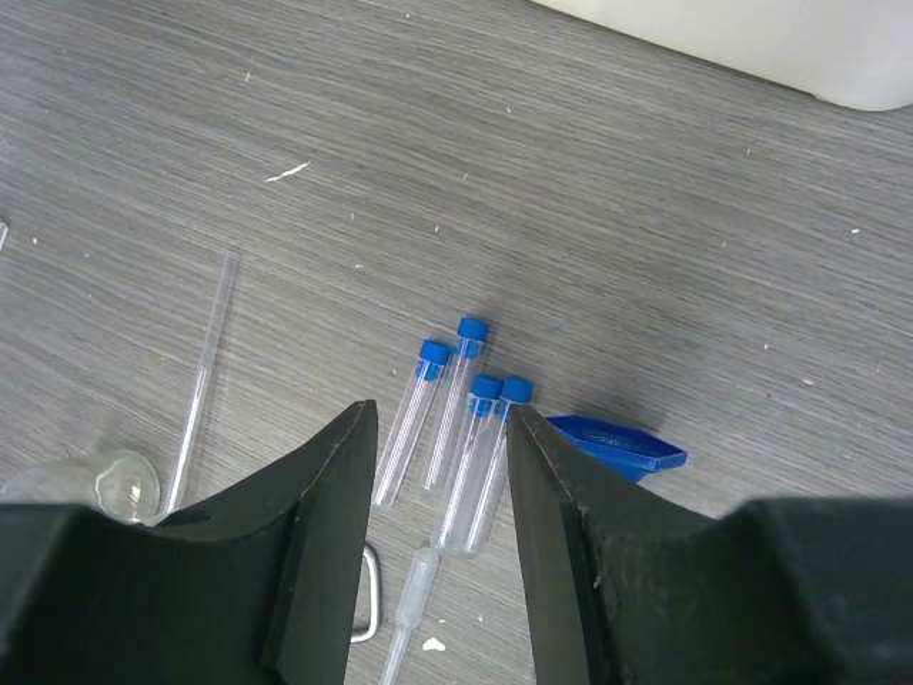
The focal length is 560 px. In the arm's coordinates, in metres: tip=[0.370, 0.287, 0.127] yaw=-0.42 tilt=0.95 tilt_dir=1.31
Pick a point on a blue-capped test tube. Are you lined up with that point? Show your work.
Blue-capped test tube: at (417, 400)
Going straight down, the gripper lands at: (492, 402)
Error right in the picture ≈ -0.036 m
Error up in the picture ≈ 0.000 m
Picture right, in the arm's axes = (cos(yaw), sin(yaw)) = (cos(-0.42), sin(-0.42)) = (0.913, -0.408)
Picture up, in the arm's axes = (-sin(yaw), cos(yaw)) = (0.408, 0.913)
Move = error right * picture right + error up * picture up = -0.036 * (0.913, -0.408) + 0.000 * (0.408, 0.913) = (-0.033, 0.015) m
Goal = tip + move = (0.370, 0.287) + (-0.033, 0.015) = (0.337, 0.302) m
Length of the move = sqrt((-0.033)^2 + 0.015^2) = 0.036 m
Lined up (within 0.02 m)? 0.036 >= 0.02, so no
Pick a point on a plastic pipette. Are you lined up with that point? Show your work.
Plastic pipette: at (422, 570)
Going straight down, the gripper lands at: (492, 402)
Error right in the picture ≈ -0.034 m
Error up in the picture ≈ -0.079 m
Picture right, in the arm's axes = (cos(yaw), sin(yaw)) = (cos(-0.42), sin(-0.42)) = (0.913, -0.408)
Picture up, in the arm's axes = (-sin(yaw), cos(yaw)) = (0.408, 0.913)
Move = error right * picture right + error up * picture up = -0.034 * (0.913, -0.408) + (-0.079) * (0.408, 0.913) = (-0.063, -0.058) m
Goal = tip + move = (0.370, 0.287) + (-0.063, -0.058) = (0.307, 0.229) m
Length of the move = sqrt((-0.063)^2 + (-0.058)^2) = 0.086 m
Lined up (within 0.02 m)? 0.086 >= 0.02, so no
